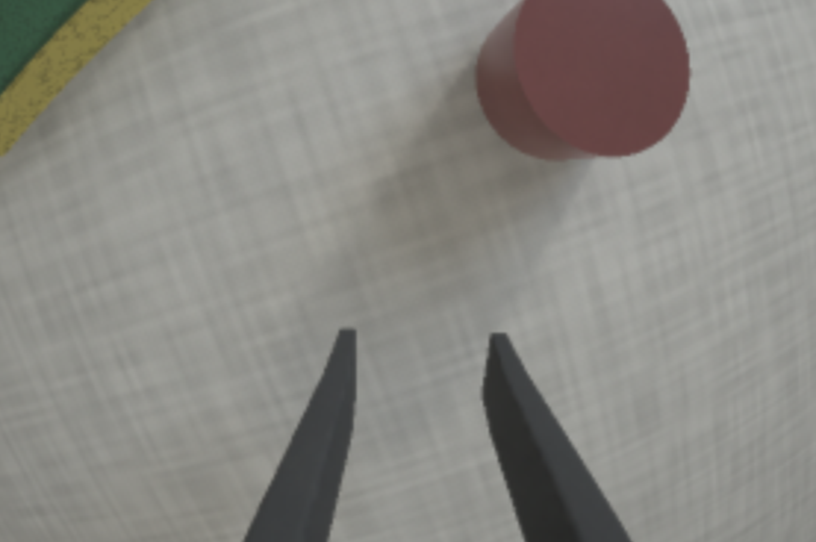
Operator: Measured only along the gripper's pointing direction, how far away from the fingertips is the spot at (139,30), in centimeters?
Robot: Estimated 6.1 cm.
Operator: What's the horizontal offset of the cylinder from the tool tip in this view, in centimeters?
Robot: From here, 4.3 cm right.
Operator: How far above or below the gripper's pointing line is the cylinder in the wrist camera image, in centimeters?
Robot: Moving 7.6 cm up aligns it.
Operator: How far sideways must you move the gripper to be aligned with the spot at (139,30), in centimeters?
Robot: 9.6 cm left or so.
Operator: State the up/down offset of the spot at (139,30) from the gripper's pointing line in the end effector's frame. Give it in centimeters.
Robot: Approximately 8.8 cm up.
